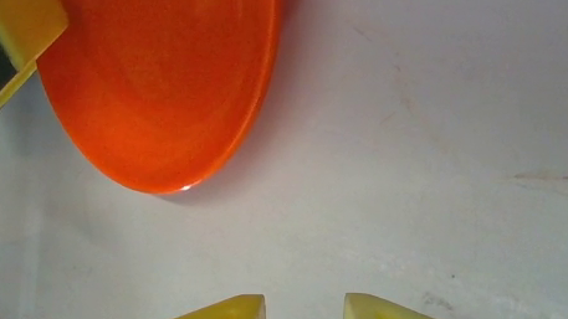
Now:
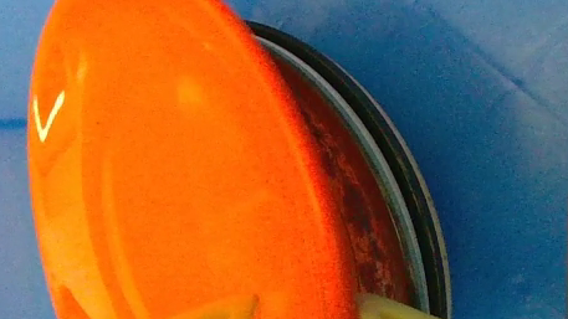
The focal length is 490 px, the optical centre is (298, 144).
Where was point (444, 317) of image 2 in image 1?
on the gripper
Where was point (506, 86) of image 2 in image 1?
out of view
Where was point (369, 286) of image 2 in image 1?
moved
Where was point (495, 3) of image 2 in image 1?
out of view
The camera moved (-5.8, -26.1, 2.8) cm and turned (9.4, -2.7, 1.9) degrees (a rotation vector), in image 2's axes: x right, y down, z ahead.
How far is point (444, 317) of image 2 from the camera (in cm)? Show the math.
Same point in image 1: it moves with the camera, so can't triangulate
Depth ≈ 10.7 cm
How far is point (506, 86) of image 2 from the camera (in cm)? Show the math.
Same point in image 1: out of view, so can't triangulate
Depth ≈ 11.9 cm
